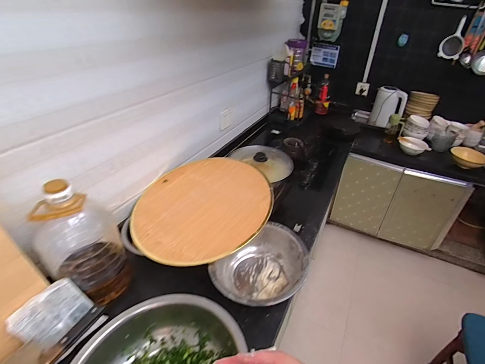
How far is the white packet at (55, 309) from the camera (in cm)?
58.7
